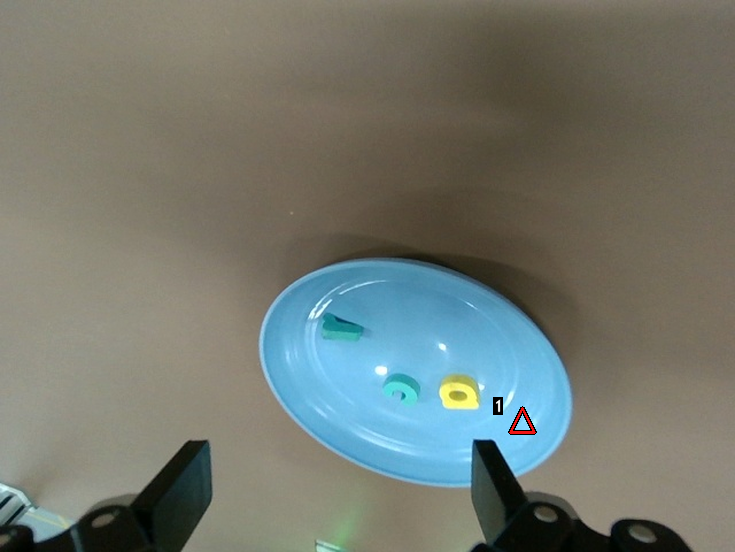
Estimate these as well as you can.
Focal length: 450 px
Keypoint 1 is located 0.163 meters from the end effector's fingertips.
